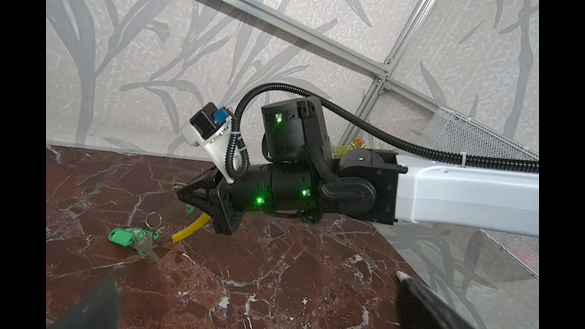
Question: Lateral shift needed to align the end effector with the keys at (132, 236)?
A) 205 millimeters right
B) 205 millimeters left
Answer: B

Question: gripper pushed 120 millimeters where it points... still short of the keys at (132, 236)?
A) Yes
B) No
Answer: A

